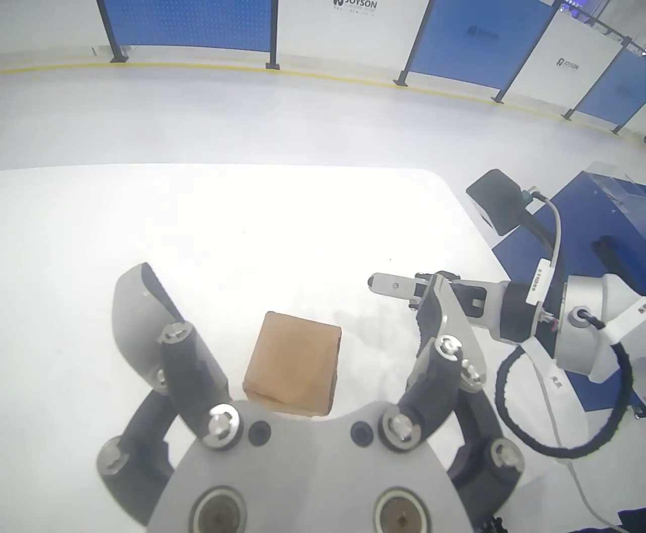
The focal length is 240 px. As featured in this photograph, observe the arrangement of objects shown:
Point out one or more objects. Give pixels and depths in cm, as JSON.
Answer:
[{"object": "small brown carton", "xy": [292, 368], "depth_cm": 22.5}]

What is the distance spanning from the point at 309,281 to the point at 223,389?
1.010ft

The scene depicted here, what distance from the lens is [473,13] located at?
2.131 m

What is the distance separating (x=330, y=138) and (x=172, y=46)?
6.315ft

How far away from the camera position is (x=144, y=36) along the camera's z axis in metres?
2.103

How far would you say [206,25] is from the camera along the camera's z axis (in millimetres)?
2117

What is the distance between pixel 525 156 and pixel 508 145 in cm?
19.5

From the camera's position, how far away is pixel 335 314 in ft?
1.159

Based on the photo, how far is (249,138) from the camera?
178.9cm

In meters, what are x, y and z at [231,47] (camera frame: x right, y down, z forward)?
(-0.829, -2.198, 2.304)

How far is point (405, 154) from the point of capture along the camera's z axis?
198.2 cm

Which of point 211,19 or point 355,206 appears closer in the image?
point 355,206

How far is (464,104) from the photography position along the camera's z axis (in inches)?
107.57

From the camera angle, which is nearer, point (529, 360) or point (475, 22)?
point (529, 360)

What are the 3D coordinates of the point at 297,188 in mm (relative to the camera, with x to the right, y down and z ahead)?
(-33, -158, 485)

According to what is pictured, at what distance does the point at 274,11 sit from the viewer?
2.096 m

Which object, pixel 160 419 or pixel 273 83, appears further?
pixel 273 83

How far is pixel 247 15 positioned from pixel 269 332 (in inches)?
121.76
